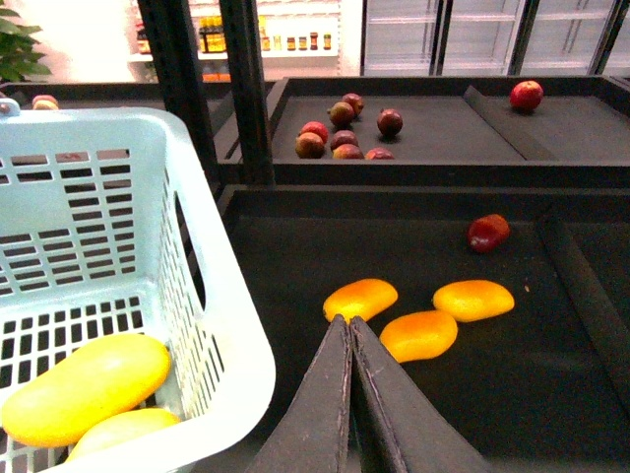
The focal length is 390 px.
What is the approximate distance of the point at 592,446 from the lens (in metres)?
0.458

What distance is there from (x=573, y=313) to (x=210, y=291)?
0.623 m

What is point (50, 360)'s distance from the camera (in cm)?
35.8

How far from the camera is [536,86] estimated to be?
1310 millimetres

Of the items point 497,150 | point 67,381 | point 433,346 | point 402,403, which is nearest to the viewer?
point 402,403

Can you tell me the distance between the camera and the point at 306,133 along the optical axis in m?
1.041

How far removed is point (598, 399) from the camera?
0.506m

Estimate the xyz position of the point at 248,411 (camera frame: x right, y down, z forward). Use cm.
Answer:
(-2.9, 7.5, 17.1)

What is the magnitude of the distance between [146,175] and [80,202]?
0.091 meters

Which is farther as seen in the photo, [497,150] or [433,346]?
[497,150]

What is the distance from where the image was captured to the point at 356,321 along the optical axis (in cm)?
9.2

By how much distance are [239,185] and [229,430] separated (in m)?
0.736

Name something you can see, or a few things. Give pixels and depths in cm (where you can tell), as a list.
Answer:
- red fruit (489, 232): 73.8 cm
- dark tray (551, 395)

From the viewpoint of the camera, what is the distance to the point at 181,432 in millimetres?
161

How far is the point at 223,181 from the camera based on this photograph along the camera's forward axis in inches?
35.99

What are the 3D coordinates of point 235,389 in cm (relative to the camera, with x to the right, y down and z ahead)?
(-3.6, 6.8, 17.8)

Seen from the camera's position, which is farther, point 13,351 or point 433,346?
point 433,346

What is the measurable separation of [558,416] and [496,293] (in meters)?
0.187
